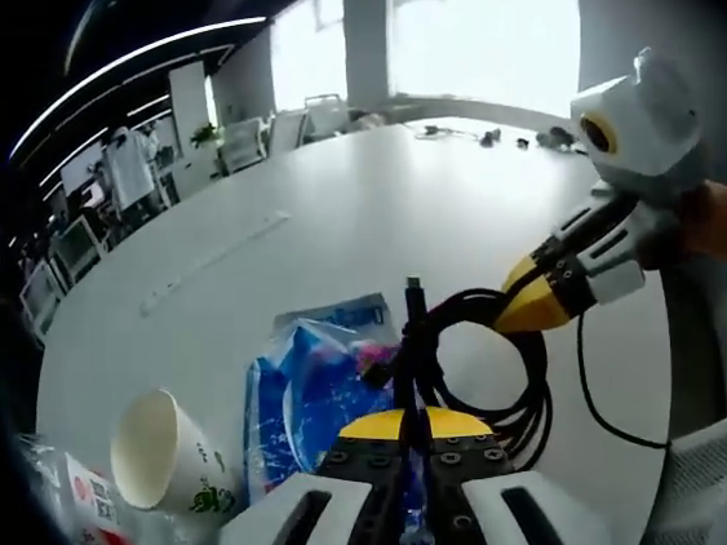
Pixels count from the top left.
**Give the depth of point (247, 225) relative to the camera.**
18.2 in

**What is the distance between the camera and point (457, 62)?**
67.4 in

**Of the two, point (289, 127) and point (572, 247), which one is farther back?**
point (289, 127)

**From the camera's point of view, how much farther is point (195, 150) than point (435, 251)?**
90.9 in

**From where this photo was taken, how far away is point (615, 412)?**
4.8 in

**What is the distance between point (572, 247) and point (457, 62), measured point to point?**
96.7 in

